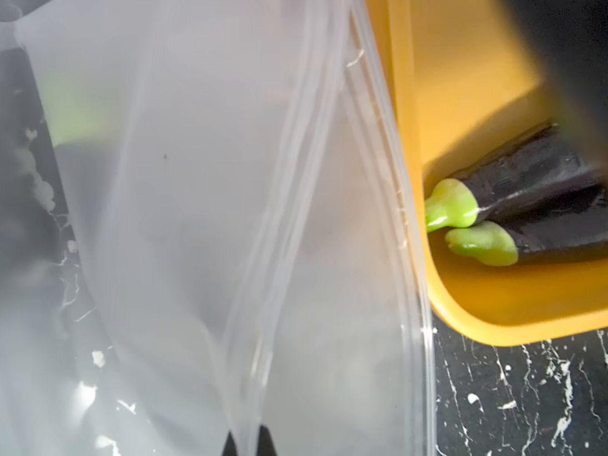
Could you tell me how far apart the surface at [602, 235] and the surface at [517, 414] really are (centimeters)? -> Taking depth into account, the surface at [602, 235] and the surface at [517, 414] are 12.2 centimeters apart.
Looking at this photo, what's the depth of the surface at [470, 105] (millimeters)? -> The surface at [470, 105] sits 233 millimeters from the camera.
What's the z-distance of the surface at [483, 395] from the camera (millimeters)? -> The surface at [483, 395] is at a depth of 259 millimeters.
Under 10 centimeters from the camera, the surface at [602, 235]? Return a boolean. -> False
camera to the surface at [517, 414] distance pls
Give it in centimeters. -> The range from the camera to the surface at [517, 414] is 27.1 centimeters.
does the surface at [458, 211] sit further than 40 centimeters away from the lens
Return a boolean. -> False
